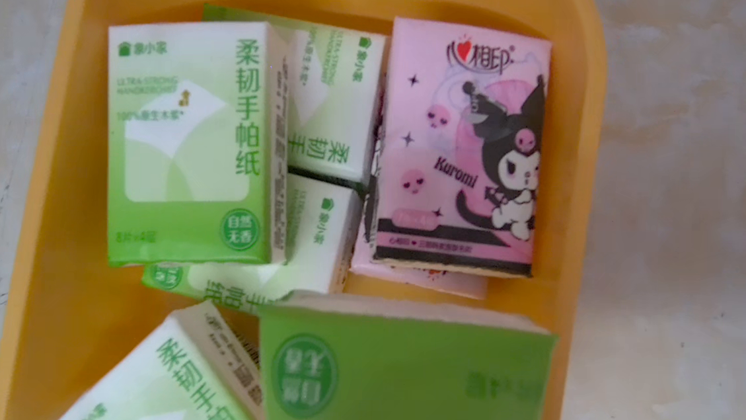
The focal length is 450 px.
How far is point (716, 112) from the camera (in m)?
0.201
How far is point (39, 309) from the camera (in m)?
0.140
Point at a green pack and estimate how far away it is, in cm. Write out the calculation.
Location: (195, 76)
Endpoints: (197, 261), (198, 22)
Size in the image = √((198 − 197)² + (261 − 22)²) = 239 px
Physical size ≈ 7.4 cm
Distance from the camera = focal length × physical size ÷ size in the image = 450 × 7.4 ÷ 239 = 13.9 cm
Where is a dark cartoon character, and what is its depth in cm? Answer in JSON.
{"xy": [509, 133], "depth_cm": 14.5}
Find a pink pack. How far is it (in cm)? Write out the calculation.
Location: (460, 153)
Endpoints: (449, 267), (471, 26)
Size in the image = √((471 − 449)² + (267 − 26)²) = 242 px
Physical size ≈ 7.5 cm
Distance from the camera = focal length × physical size ÷ size in the image = 450 × 7.5 ÷ 242 = 13.9 cm
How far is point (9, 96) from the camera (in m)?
0.210
